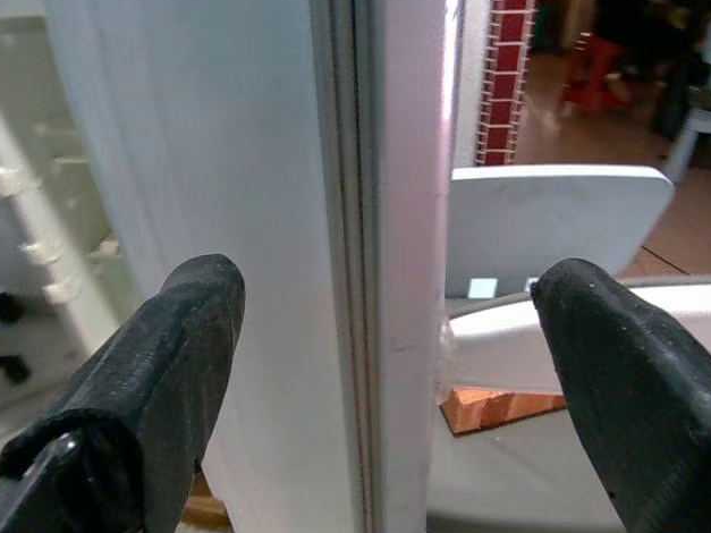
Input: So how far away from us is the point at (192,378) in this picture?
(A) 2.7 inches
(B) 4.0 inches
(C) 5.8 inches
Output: (A) 2.7 inches
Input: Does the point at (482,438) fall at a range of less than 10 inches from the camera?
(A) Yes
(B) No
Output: (B) No
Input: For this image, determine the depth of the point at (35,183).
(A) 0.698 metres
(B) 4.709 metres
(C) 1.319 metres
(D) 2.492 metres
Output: (A) 0.698 metres
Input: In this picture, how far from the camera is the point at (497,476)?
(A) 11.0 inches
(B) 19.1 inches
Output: (B) 19.1 inches
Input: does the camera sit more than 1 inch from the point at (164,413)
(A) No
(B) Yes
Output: (B) Yes
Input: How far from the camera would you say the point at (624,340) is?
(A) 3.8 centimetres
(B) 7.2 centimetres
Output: (B) 7.2 centimetres
